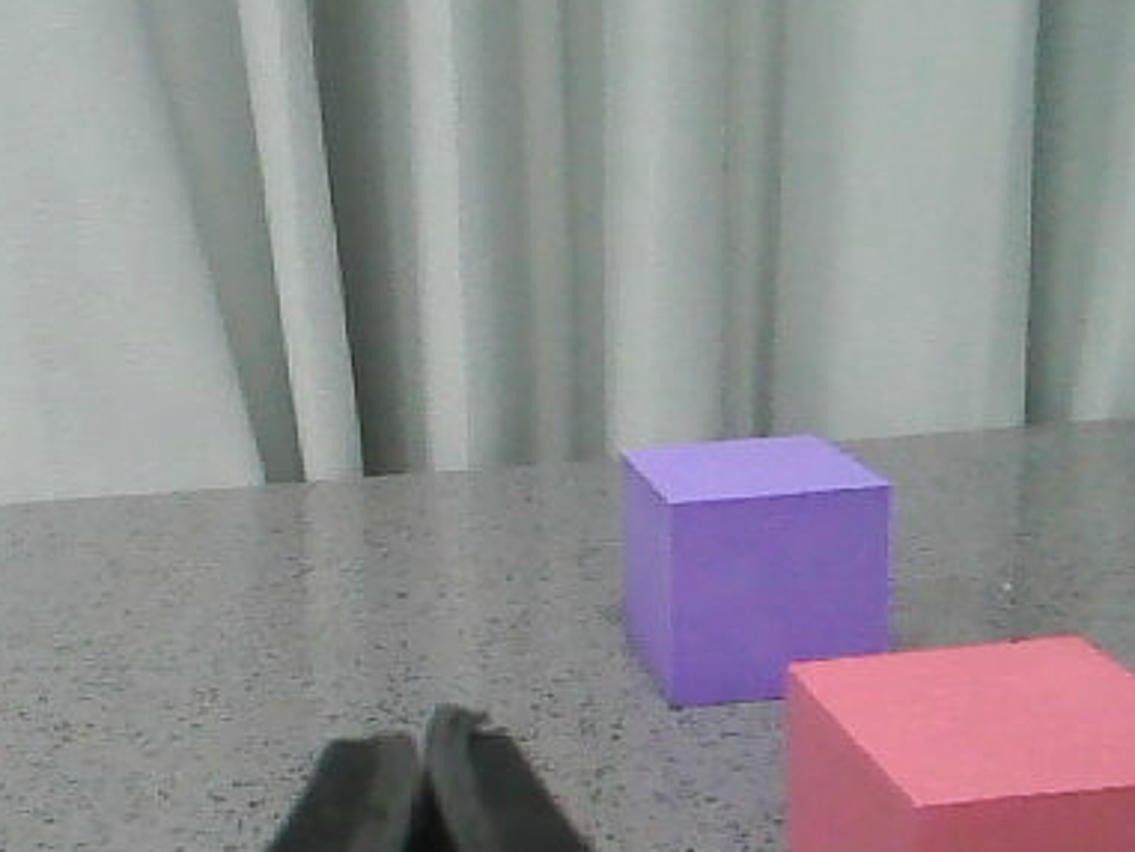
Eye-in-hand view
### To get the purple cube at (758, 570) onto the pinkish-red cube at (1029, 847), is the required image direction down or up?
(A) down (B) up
A

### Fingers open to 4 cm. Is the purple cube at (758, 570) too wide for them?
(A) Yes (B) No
A

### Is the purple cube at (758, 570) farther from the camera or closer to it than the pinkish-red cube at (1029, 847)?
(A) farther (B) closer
A

